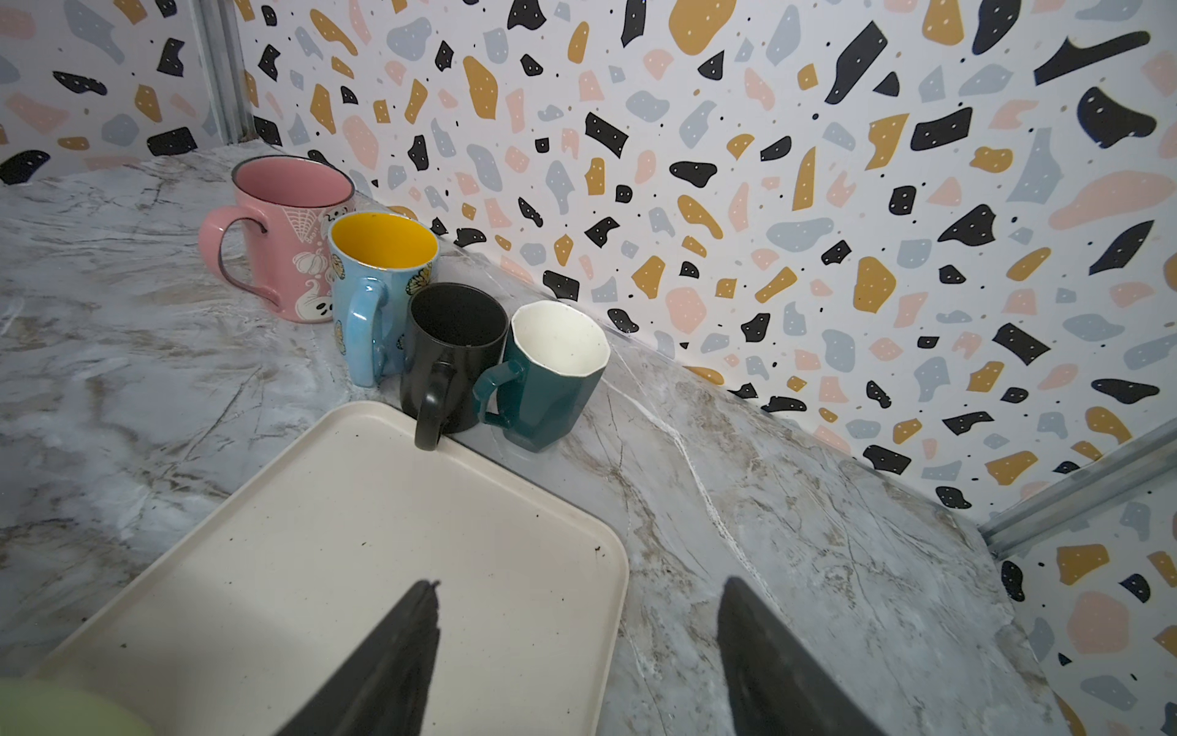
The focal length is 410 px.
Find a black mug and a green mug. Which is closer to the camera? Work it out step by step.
Black mug: at (455, 325), depth ≈ 37.8 cm
Green mug: at (545, 376), depth ≈ 30.7 cm
Compare the depths: 30.7 < 37.8
Answer: green mug
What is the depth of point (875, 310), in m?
0.479
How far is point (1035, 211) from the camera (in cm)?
39.0
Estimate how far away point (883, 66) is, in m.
0.374
